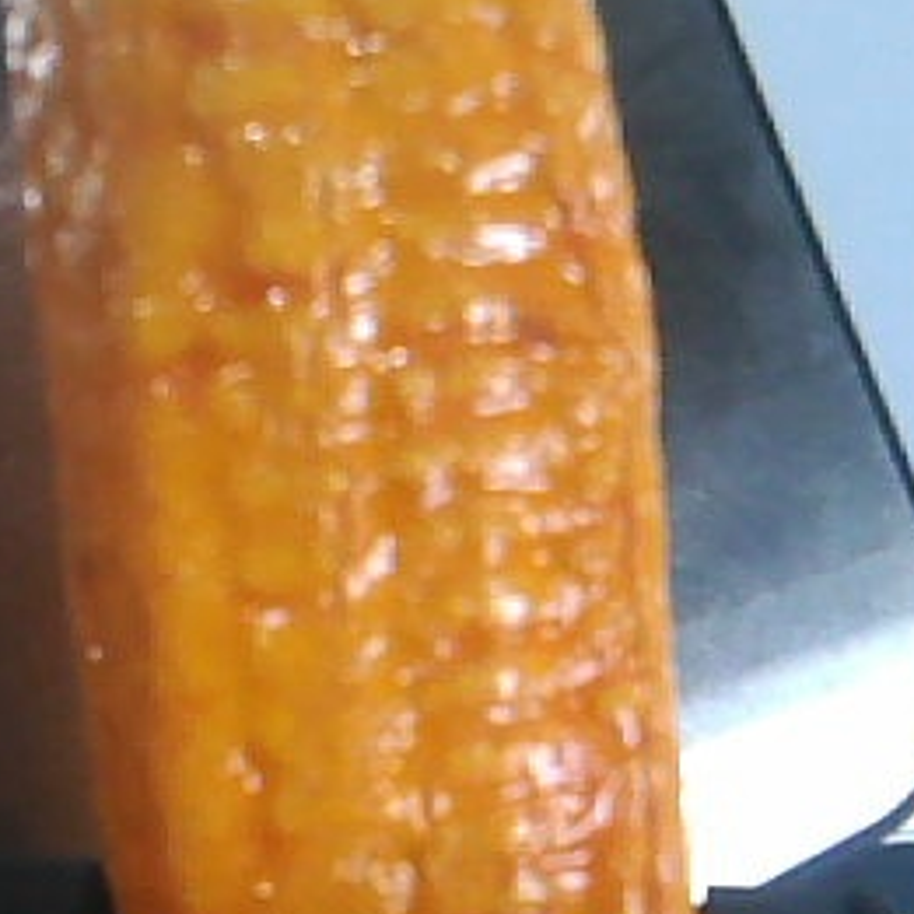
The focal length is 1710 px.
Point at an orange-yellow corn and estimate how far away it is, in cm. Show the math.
Location: (348, 334)
Opposite edges: (72, 570), (665, 517)
Apparent size = sqrt((665 - 72)**2 + (570 - 517)**2) = 595 px
Actual size ~ 3.4 cm
Distance from the camera = focal length * actual size / apparent size = 1710 * 3.4 / 595 = 9.8 cm
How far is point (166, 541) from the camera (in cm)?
9.3
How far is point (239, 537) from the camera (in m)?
0.092
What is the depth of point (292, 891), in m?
0.092
